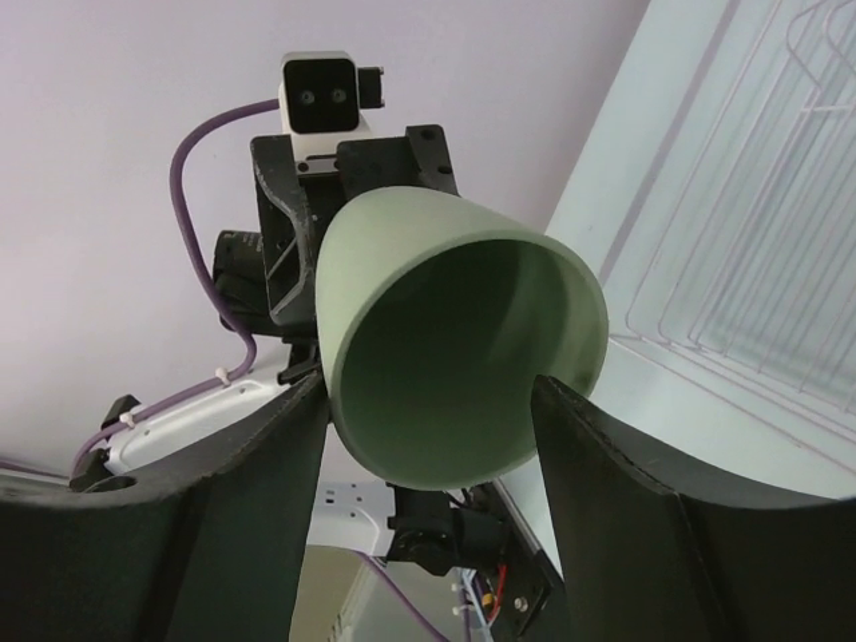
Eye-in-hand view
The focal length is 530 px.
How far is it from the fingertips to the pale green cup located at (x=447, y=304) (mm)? 60
